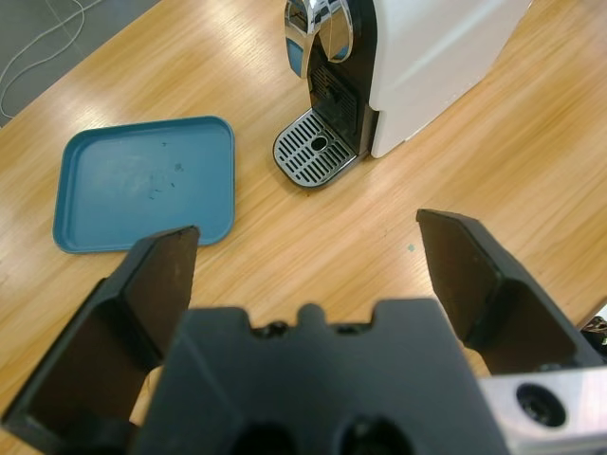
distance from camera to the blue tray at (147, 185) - 0.37m
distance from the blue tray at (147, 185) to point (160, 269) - 0.33m
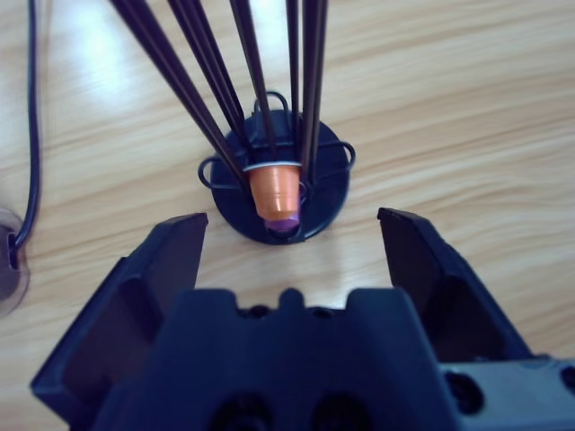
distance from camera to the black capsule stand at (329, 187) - 0.21m
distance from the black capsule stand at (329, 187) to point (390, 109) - 0.09m
